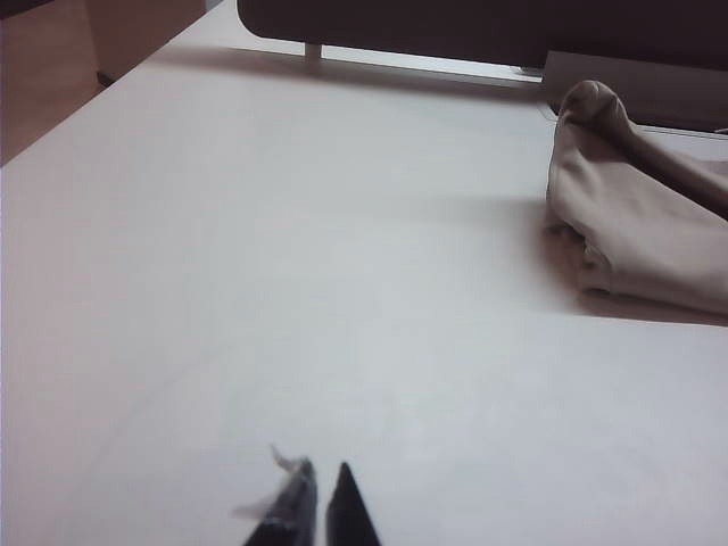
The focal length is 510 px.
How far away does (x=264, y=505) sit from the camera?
8.47 inches

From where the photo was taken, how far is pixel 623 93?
0.711 meters

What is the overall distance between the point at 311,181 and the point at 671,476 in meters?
0.328

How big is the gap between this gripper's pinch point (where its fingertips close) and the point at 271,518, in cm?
13.2

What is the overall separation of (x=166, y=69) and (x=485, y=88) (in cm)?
40.6

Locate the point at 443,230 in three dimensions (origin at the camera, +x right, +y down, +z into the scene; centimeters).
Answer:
(5.4, -3.4, 40.0)

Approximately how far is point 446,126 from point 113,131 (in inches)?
13.25

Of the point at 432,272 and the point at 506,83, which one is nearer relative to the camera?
the point at 432,272

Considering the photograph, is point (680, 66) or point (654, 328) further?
point (680, 66)

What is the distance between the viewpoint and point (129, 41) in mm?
1846

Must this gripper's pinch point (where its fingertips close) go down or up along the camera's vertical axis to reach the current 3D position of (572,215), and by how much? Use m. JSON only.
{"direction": "up", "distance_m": 0.078}

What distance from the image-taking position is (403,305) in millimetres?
324

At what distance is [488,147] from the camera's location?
21.13 inches

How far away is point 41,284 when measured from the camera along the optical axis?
30.8 centimetres

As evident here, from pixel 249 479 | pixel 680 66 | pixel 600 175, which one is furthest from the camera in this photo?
pixel 680 66

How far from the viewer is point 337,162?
47.6 cm

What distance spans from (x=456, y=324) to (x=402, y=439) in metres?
0.092

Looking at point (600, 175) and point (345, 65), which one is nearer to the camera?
point (600, 175)

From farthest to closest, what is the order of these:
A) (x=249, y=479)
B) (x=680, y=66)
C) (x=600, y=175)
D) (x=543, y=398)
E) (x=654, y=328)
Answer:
(x=680, y=66)
(x=600, y=175)
(x=654, y=328)
(x=543, y=398)
(x=249, y=479)

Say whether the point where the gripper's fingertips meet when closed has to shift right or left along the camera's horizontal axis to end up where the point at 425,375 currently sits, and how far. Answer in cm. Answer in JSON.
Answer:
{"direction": "right", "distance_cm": 3.8}

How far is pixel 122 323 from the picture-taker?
28.9 cm

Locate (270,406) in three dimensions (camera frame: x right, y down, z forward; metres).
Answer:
(-0.051, 0.065, 0.254)

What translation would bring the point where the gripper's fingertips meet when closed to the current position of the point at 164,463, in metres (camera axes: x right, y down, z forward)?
(-0.082, 0.044, 0.131)

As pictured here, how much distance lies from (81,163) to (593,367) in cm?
41.6

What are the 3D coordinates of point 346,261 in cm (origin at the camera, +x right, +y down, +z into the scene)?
(-1.9, -0.9, 35.6)

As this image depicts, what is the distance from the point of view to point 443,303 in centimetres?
33.0

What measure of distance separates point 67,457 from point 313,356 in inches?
4.72
